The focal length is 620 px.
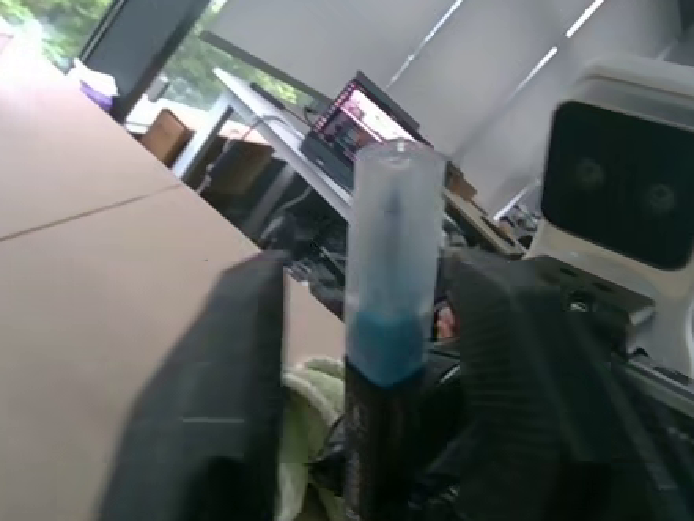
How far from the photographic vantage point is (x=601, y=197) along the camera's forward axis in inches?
6.01

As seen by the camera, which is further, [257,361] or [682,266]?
[682,266]

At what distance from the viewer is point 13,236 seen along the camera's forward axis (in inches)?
14.82

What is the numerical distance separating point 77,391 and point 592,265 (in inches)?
10.18

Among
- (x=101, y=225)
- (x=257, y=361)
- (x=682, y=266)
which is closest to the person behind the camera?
(x=257, y=361)

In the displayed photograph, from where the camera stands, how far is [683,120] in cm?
13.8

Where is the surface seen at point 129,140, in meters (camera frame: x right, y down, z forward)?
(-0.232, -0.128, 0.646)

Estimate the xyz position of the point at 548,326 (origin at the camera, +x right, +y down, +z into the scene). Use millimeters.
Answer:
(26, 8, 81)

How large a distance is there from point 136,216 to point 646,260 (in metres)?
0.449

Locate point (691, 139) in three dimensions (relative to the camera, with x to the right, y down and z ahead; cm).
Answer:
(7.3, -2.6, 13.5)

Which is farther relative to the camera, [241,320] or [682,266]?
[682,266]

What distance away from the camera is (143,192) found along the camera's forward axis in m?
0.572

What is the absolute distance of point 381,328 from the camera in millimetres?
96

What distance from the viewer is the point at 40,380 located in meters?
0.300

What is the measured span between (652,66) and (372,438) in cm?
11.3

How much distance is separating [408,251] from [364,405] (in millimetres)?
26

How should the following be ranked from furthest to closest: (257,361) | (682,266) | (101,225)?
1. (101,225)
2. (682,266)
3. (257,361)

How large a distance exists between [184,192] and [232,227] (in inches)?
2.49

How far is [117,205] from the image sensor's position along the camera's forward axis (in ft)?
1.672

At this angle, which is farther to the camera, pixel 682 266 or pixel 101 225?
pixel 101 225

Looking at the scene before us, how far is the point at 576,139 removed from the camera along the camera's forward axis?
149 millimetres

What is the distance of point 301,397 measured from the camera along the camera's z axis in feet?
1.179
